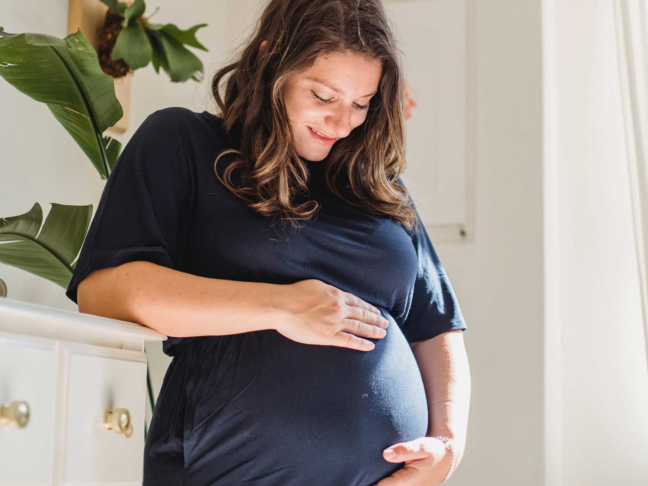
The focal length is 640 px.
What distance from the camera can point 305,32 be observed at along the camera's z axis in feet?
3.41

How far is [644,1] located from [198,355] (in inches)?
71.0

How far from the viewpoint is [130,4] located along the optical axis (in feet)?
5.49

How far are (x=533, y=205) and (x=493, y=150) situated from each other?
9.0 inches

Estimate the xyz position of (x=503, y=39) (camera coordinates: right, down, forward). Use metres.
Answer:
(0.60, -0.68, 2.15)

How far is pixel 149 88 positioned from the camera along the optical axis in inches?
79.4

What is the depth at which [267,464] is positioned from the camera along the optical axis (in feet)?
2.79

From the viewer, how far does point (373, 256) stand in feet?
3.30

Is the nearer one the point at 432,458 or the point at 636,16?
the point at 432,458

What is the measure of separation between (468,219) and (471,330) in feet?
1.21

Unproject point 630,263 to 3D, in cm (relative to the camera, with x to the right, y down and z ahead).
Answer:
(97, 7, 203)

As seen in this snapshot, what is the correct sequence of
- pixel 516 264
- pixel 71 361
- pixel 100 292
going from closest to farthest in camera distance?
pixel 71 361, pixel 100 292, pixel 516 264

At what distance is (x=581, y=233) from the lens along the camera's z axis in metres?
2.09

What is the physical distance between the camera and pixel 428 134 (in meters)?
2.22

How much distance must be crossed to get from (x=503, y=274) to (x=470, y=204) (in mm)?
261

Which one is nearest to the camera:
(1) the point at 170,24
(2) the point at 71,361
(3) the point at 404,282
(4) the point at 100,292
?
(2) the point at 71,361

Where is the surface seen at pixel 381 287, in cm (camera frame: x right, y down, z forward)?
(9, 7, 102)

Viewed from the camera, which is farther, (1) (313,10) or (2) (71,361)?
(1) (313,10)

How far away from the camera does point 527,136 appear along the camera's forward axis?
2082mm

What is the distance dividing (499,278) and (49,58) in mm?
1451

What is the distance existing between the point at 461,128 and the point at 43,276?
4.73 ft

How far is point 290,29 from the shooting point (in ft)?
3.47

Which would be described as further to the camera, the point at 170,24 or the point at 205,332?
the point at 170,24
